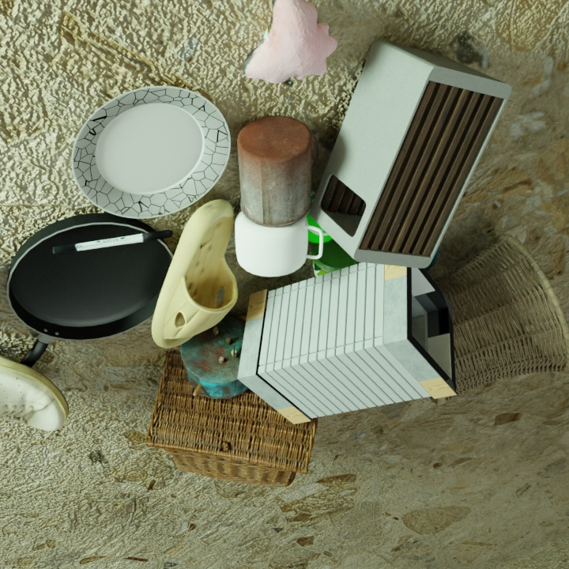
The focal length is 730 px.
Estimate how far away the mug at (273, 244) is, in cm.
93.4
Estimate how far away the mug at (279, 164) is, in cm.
88.3
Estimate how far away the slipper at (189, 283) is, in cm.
98.5
